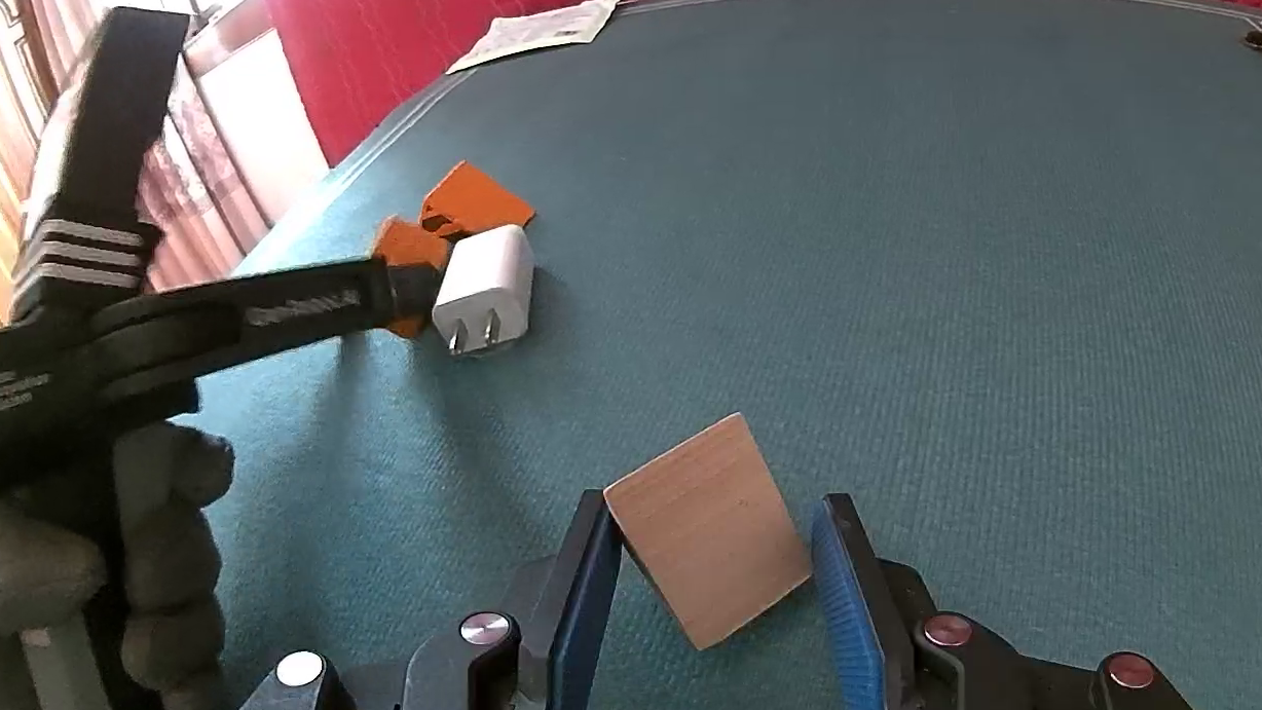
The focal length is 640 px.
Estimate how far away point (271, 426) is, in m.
0.209
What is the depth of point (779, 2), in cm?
41.4
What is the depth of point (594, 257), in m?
0.234
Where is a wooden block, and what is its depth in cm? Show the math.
Pixel: (707, 525)
Endpoints: (646, 572), (781, 496)
Apparent size = sqrt((781 - 646)**2 + (572 - 496)**2) = 155 px
Actual size ~ 3.0 cm
Depth = focal length * actual size / apparent size = 640 * 3.0 / 155 = 12.4 cm
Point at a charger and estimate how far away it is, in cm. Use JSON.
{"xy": [484, 293], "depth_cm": 19.3}
